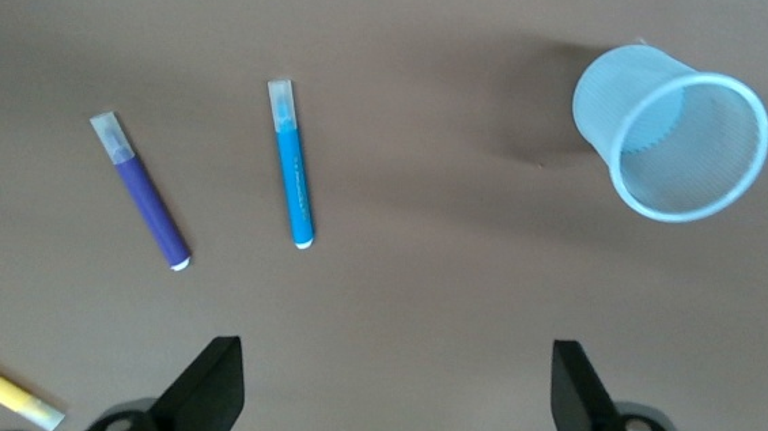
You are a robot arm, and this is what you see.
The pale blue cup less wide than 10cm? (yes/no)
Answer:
yes
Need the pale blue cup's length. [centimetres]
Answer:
Lengthwise, the pale blue cup comes in at around 12.1cm.
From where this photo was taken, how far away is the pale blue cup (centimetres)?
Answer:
The pale blue cup has a depth from the camera of 37.5cm.
